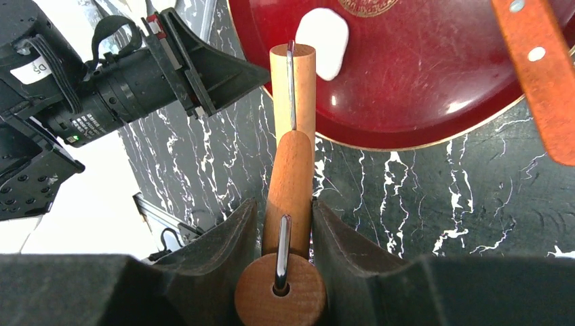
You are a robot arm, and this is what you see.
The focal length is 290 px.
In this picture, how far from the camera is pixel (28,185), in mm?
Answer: 236mm
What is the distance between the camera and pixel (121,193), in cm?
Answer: 81.7cm
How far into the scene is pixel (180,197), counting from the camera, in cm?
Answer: 66.7cm
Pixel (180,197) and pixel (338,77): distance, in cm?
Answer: 50.6cm
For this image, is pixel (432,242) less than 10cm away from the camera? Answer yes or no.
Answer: no
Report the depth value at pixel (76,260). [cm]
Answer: 3.4cm
